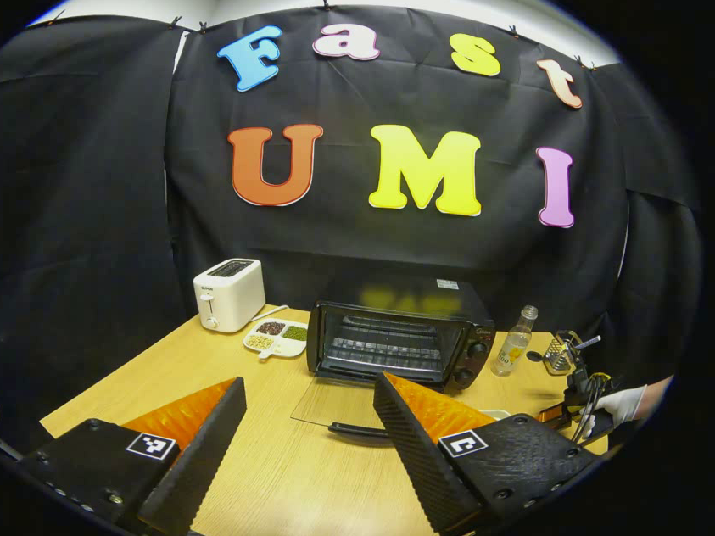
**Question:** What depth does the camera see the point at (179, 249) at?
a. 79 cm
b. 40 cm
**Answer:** a.

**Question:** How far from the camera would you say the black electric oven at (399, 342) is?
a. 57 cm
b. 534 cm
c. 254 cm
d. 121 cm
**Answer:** a.

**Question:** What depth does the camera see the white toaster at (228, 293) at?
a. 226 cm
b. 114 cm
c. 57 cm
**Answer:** c.

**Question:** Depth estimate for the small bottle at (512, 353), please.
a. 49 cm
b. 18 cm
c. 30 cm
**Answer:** a.

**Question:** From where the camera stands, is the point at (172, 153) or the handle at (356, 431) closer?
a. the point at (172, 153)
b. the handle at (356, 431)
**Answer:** b.

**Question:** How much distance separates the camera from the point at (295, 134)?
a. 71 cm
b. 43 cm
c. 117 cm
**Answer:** a.

